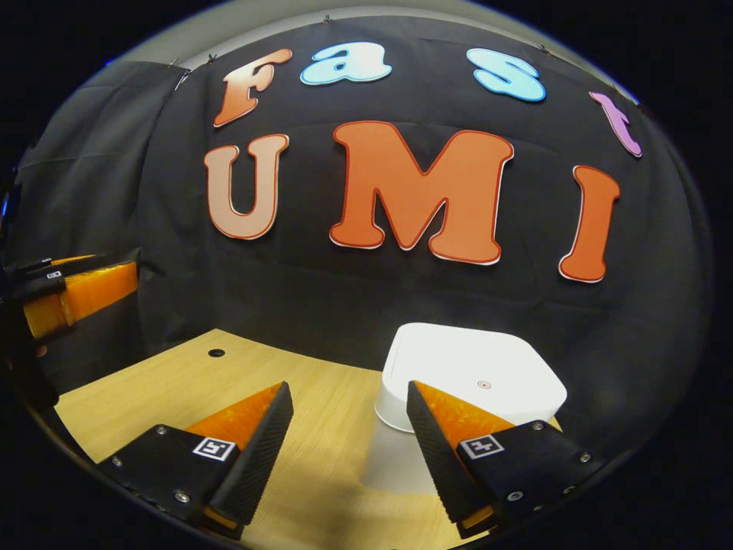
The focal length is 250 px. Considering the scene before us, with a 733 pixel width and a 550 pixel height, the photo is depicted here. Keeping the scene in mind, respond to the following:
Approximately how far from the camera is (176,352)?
50.0 cm

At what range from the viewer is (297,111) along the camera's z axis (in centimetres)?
39.8

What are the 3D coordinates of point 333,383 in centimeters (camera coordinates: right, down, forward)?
(-7.4, 28.9, 51.9)

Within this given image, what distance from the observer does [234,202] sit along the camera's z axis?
0.51 metres

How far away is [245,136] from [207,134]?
169 mm

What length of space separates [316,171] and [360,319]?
0.37 m

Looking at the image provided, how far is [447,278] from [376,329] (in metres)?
0.21

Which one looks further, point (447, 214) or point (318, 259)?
point (318, 259)

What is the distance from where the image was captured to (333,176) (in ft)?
1.42

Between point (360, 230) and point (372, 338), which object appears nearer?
point (360, 230)

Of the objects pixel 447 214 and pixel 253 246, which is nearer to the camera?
pixel 447 214

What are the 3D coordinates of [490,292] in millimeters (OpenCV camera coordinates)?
(253, 39, 453)

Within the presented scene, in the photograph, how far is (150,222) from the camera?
0.48 metres

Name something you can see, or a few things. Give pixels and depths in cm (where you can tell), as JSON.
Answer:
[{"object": "wooden desk", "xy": [161, 397], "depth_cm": 31.2}, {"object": "bin", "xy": [471, 371]}]

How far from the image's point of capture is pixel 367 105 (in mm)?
372

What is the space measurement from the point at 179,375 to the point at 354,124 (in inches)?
28.85

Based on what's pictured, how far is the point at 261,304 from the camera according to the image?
23.70 inches

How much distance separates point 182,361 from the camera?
468 millimetres
